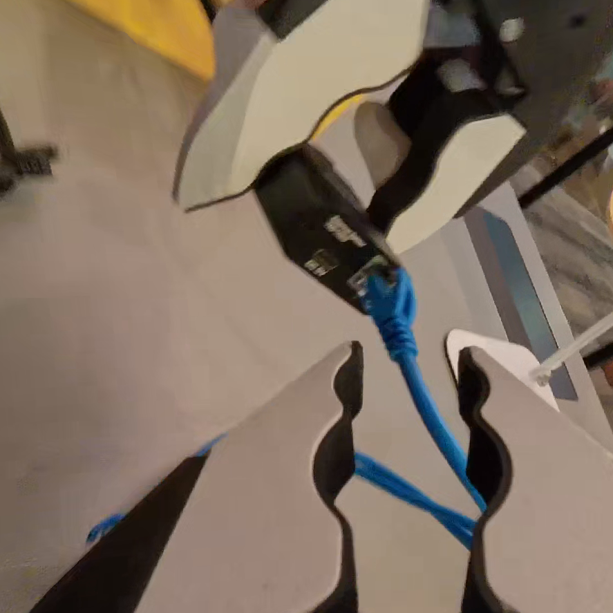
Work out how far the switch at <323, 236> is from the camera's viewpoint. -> around 6.5 inches
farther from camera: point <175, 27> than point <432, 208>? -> yes
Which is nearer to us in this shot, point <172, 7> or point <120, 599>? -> point <120, 599>
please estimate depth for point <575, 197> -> around 154.7 inches
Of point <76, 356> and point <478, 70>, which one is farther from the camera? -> point <76, 356>
